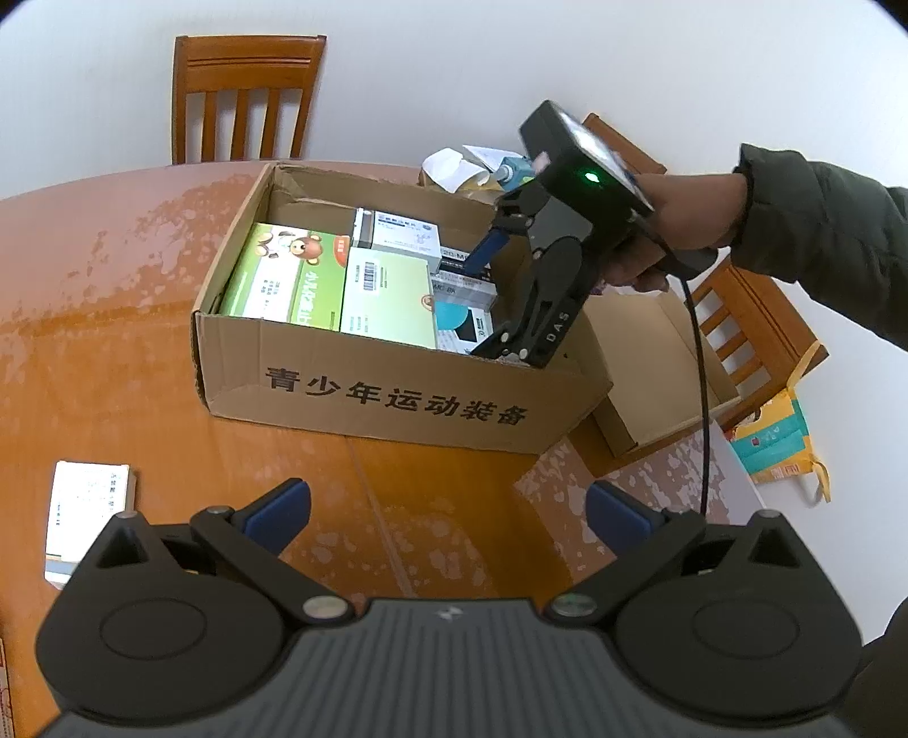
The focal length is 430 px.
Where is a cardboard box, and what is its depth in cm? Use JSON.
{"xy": [389, 288], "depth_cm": 31.1}
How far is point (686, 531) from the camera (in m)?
0.079
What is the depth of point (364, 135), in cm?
104.1
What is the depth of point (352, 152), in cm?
107.2
